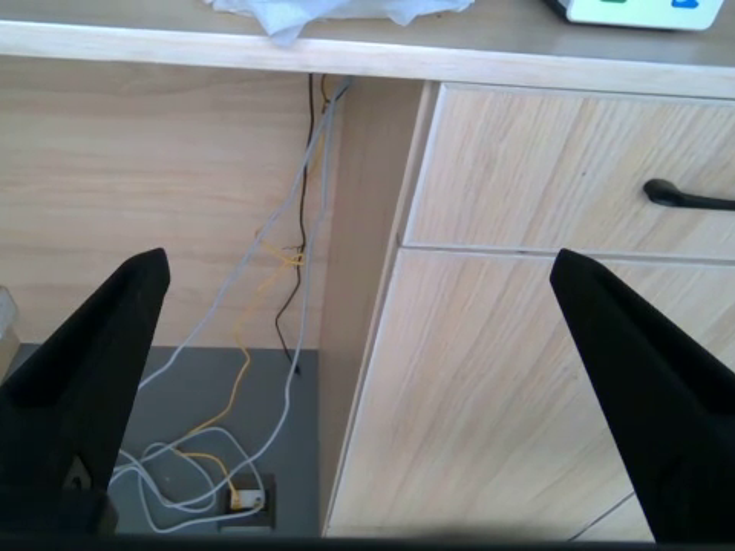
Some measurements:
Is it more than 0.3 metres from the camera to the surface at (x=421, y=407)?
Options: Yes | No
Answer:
Yes
